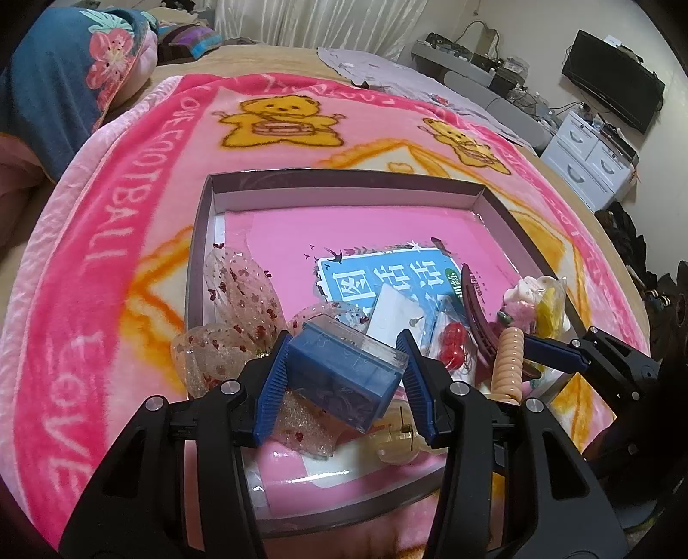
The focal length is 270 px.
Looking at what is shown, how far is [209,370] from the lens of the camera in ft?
0.294

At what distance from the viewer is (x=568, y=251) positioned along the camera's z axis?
334mm

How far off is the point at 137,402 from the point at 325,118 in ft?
1.395

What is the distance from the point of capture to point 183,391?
12.0 centimetres

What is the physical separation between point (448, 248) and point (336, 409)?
0.192 metres

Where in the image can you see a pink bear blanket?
(129,241)

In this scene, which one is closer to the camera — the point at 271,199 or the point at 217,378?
the point at 217,378

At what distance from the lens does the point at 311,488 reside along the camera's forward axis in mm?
102

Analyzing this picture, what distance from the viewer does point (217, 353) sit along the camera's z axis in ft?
0.319

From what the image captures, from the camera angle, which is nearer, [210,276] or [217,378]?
[217,378]

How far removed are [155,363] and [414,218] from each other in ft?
0.828

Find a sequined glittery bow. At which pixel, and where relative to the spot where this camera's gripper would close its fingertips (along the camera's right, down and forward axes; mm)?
[241,297], offset (-50, -23, -8)

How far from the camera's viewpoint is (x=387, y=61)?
1.186 metres

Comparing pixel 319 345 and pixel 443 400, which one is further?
pixel 319 345

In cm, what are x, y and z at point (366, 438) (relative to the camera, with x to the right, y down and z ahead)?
(1.3, 9.0, 12.5)

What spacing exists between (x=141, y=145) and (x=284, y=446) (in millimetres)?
368

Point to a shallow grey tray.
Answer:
(207, 241)

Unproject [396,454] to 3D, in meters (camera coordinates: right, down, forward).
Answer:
(0.025, 0.085, 0.103)

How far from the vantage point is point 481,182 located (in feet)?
1.225

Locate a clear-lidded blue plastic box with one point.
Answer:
(344, 370)

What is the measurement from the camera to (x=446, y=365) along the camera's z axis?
0.144 metres
